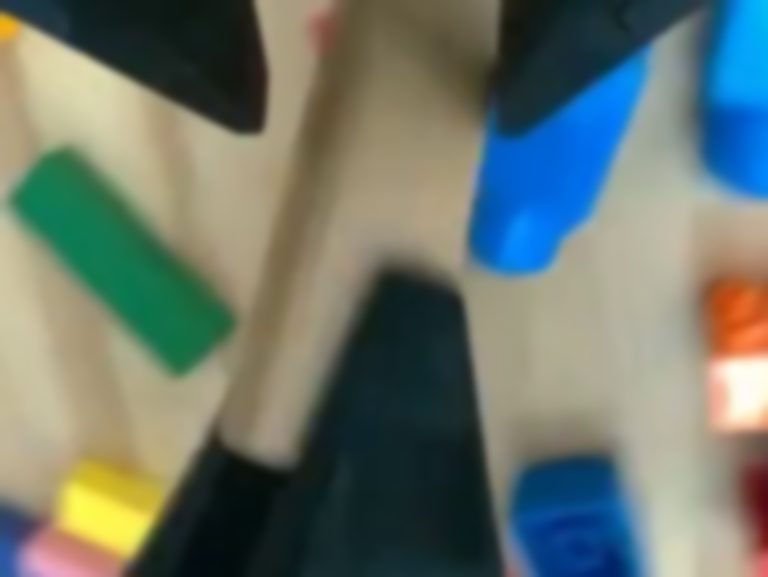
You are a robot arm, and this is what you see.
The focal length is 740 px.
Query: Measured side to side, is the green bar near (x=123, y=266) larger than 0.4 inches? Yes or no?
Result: Yes
